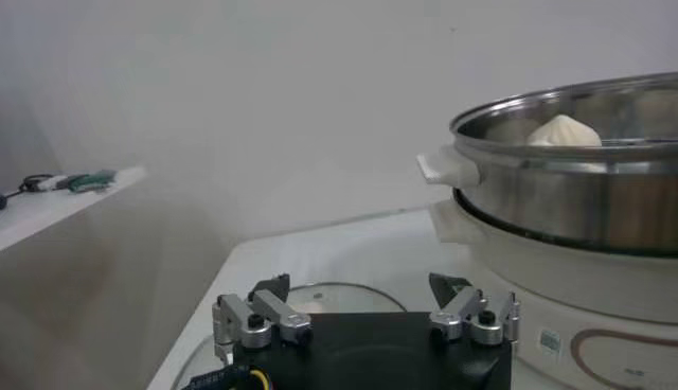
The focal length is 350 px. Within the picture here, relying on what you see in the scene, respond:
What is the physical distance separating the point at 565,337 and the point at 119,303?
2.906ft

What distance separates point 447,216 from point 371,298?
0.570ft

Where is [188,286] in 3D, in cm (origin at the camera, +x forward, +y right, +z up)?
(78.6, -35.1, -20.0)

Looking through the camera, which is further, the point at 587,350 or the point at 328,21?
the point at 328,21

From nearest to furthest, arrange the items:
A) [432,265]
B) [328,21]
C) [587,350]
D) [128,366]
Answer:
[587,350] → [432,265] → [328,21] → [128,366]

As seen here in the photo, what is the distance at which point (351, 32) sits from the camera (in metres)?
0.606

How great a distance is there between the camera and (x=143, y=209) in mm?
722

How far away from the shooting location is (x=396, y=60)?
623 millimetres

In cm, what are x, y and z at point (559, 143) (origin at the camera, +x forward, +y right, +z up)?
(36.9, 23.3, 5.8)

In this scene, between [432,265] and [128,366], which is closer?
[432,265]

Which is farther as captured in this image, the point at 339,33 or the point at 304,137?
the point at 304,137

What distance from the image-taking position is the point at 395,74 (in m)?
0.631

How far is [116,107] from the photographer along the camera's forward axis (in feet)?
2.135

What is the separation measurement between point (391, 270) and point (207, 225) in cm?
41.8

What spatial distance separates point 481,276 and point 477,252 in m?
0.026

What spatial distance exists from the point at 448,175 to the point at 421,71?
38.8 centimetres

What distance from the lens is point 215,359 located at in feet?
1.382

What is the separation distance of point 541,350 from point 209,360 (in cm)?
36.3

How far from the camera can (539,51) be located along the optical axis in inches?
24.25

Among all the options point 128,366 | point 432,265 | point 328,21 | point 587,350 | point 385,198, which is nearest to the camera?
point 587,350

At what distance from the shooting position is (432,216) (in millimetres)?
373

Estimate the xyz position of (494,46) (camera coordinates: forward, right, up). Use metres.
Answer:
(0.614, 0.270, 0.270)

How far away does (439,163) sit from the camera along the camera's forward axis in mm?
329
